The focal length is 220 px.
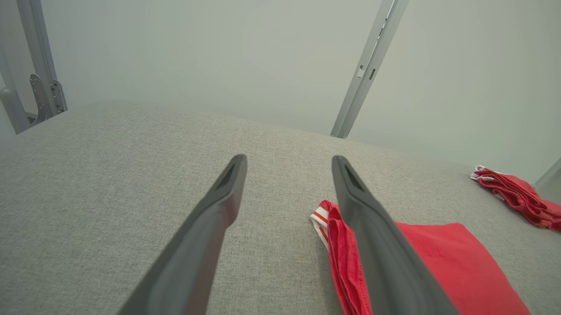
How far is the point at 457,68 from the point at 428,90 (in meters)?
0.108

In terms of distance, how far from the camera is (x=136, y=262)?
0.581 feet

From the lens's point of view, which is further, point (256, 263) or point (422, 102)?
point (422, 102)

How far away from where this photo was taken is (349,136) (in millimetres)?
835

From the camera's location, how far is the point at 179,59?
664 mm

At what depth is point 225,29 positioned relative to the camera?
0.625 meters

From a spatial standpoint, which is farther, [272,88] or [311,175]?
[272,88]

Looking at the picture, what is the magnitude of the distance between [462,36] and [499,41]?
0.137 metres

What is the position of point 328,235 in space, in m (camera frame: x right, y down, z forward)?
(0.047, 0.082, 0.207)

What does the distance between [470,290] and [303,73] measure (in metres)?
0.647

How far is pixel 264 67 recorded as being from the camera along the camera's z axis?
0.685 metres

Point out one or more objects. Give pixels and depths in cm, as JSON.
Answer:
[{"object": "garment", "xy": [451, 267], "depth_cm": 19.7}]

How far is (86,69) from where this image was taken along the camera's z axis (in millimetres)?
669

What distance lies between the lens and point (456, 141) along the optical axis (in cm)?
84.7

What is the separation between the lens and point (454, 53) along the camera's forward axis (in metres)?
0.677

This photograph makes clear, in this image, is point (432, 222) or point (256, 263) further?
point (432, 222)

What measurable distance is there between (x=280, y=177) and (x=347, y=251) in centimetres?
14.3

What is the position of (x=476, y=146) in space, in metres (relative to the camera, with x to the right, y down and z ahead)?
(0.814, -0.016, 0.861)
